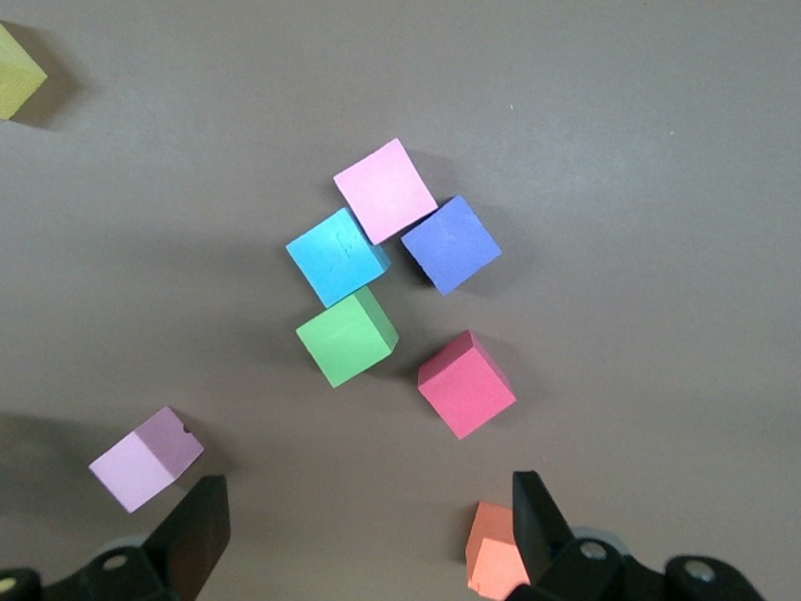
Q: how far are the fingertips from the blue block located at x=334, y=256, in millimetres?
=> 256
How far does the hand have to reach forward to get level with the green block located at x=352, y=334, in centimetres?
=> 24.3
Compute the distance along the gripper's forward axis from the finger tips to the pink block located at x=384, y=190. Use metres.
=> 0.233
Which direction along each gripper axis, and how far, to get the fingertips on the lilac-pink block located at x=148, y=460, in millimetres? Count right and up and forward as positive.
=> [-221, -116, 268]
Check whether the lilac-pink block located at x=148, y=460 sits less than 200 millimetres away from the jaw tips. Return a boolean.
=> false
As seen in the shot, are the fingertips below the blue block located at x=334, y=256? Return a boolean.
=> true
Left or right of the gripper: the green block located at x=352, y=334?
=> left
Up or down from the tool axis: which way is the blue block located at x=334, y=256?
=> up
